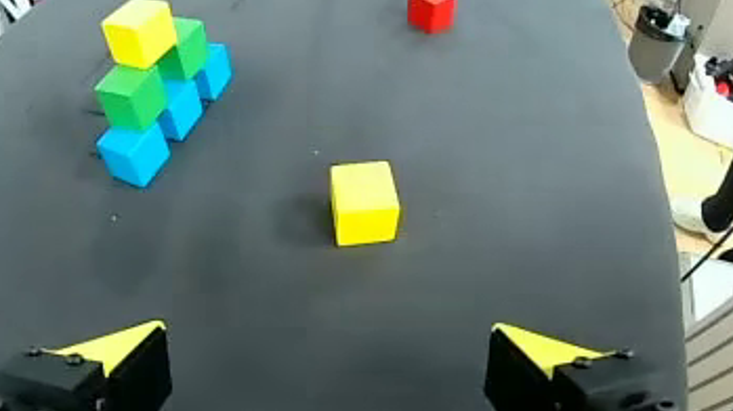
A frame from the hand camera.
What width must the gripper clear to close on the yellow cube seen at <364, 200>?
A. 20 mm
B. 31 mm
B.

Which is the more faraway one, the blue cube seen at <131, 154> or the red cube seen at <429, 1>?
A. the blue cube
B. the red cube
B.

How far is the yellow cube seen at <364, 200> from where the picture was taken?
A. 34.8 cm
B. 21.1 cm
B.

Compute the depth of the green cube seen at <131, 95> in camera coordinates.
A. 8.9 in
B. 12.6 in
A.

